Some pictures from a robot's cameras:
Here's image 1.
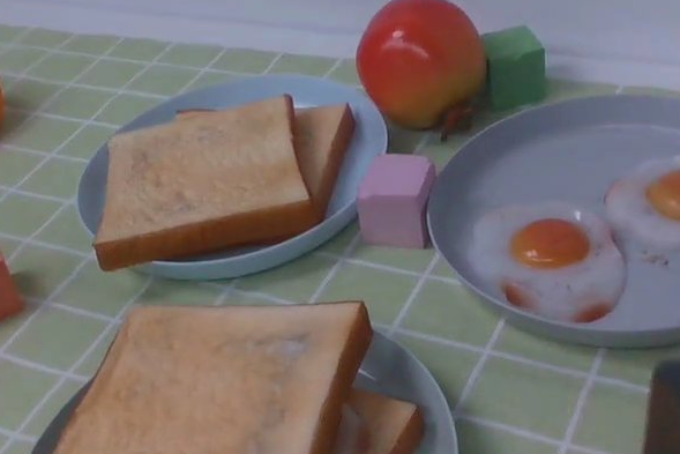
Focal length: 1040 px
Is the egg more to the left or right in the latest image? right
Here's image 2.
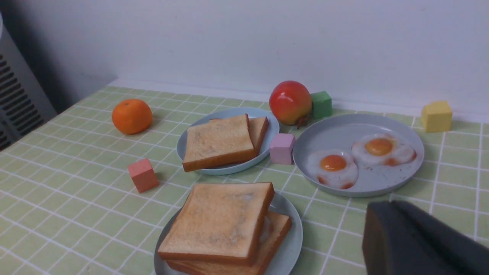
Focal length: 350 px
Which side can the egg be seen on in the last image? right
